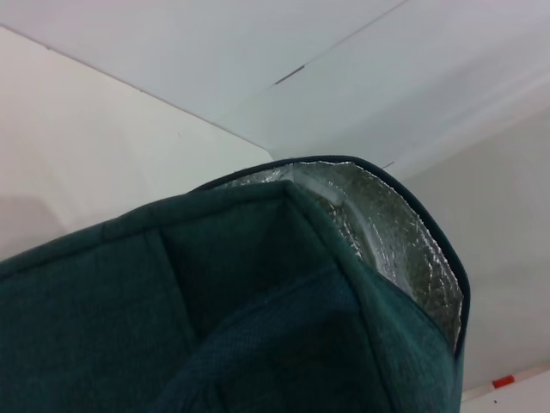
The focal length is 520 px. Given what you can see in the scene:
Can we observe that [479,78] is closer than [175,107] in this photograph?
No

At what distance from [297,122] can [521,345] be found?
1039 millimetres

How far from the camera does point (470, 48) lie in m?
0.779

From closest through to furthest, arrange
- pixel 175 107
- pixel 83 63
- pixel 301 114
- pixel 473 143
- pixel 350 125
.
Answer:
pixel 83 63
pixel 175 107
pixel 301 114
pixel 350 125
pixel 473 143

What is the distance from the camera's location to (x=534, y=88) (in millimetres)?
1122

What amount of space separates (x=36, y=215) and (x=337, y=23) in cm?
38.0

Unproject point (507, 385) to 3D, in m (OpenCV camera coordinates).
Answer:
(0.666, 0.493, 1.481)

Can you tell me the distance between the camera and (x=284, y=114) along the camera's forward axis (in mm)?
749

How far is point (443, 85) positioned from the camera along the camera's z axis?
88.7 cm

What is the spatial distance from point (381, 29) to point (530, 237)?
3.292 feet

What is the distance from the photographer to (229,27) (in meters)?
0.506

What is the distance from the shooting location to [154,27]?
464 millimetres

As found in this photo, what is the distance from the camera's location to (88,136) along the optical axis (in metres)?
0.434

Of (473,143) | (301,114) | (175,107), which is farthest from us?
(473,143)

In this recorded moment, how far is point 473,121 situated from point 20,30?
1009 mm

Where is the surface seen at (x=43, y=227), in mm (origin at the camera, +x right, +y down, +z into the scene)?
(-147, 12, 343)

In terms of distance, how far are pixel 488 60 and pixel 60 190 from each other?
2.399ft

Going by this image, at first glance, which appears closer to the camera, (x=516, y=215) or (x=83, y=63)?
(x=83, y=63)

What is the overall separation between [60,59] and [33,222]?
0.176 m

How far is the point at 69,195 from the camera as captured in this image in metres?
0.380

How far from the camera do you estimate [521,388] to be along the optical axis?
1.474 m

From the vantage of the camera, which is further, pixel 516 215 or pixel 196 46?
pixel 516 215

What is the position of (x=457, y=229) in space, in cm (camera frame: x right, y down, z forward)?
(51.4, 5.5, 144.1)
